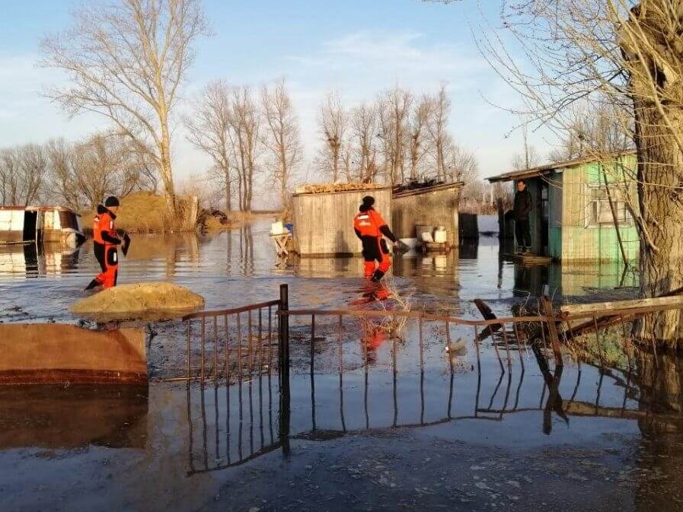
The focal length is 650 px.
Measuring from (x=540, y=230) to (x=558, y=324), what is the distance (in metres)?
13.9

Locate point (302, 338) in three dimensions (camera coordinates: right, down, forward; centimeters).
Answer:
(-51, 107, 849)

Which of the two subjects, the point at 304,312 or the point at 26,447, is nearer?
the point at 26,447

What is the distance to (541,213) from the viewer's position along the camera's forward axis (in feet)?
68.6

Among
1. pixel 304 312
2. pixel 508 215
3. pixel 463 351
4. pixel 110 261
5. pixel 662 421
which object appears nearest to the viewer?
pixel 662 421

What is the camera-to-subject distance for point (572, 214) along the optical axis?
737 inches

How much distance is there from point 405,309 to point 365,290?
3.46 meters

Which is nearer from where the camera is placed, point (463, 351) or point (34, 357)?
point (34, 357)

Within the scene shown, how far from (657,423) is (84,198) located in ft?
204

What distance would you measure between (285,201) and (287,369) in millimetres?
44859

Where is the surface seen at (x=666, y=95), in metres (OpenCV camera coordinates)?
(3.39, -1.68, 6.91)

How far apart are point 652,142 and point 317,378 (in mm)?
4706

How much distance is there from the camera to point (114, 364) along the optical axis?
610 centimetres

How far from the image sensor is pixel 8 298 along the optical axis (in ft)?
40.9

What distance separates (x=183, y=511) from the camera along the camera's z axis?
379cm

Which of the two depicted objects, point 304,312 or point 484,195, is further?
point 484,195

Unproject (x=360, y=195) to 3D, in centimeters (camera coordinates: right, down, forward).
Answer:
(64, -208, 2207)

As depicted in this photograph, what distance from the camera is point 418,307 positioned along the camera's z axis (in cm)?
1047

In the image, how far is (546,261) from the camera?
19373 millimetres

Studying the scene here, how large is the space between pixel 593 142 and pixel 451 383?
12.5 ft

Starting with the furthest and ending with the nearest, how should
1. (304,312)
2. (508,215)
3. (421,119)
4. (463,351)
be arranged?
(421,119), (508,215), (463,351), (304,312)

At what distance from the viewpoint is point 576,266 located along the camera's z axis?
18.1 metres

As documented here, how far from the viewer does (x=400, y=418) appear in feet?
18.0
